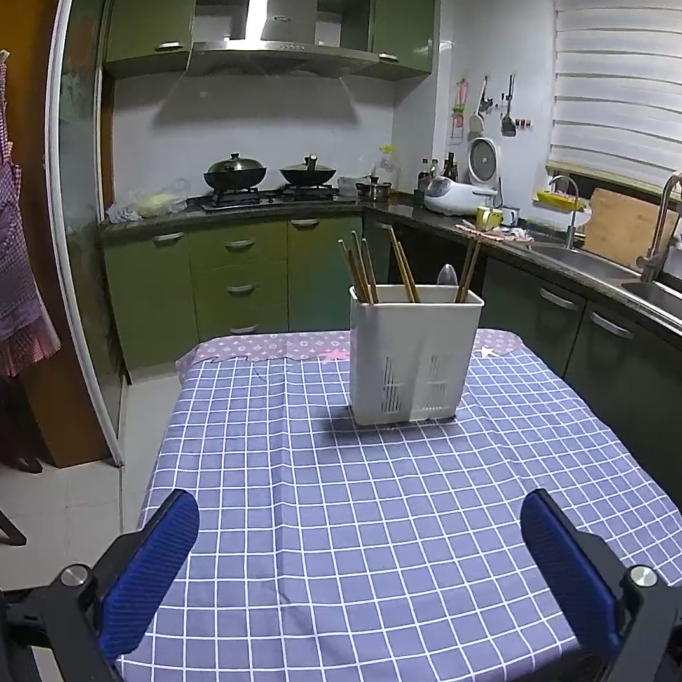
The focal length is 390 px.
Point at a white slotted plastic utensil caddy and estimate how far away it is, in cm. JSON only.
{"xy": [417, 354], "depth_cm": 43.7}
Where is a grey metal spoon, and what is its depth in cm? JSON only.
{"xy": [447, 276], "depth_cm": 45.9}
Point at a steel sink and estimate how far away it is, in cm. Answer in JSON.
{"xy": [674, 300], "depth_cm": 91.5}
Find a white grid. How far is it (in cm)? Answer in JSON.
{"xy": [363, 541], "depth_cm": 33.9}
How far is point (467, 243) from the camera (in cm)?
127.0
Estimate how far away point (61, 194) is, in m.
0.885
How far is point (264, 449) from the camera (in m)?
0.439
